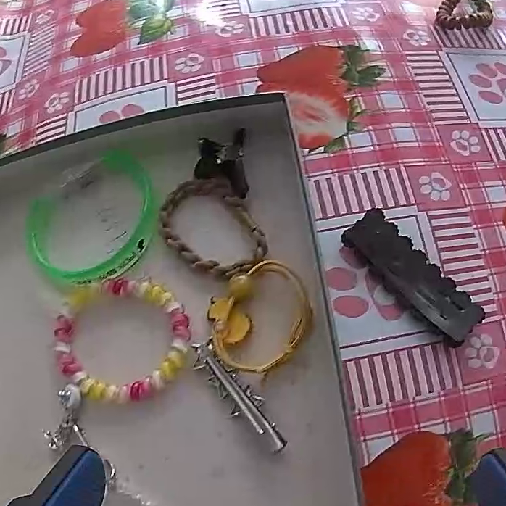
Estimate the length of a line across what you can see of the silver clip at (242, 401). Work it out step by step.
Physical span ≈ 6.4 cm
Edges: (192, 347), (284, 448)
Apparent span = √((284 − 192)² + (448 − 347)²) = 137 px
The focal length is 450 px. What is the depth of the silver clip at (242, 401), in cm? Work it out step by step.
Distance from the camera = focal length × physical span ÷ apparent span = 450 × 6.4 ÷ 137 = 21.0 cm
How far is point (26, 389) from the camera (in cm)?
21.0
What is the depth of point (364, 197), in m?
0.233
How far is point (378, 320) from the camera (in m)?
0.219
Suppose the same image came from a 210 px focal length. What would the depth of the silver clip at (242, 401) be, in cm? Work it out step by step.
Distance from the camera = focal length × physical span ÷ apparent span = 210 × 6.4 ÷ 137 = 9.8 cm
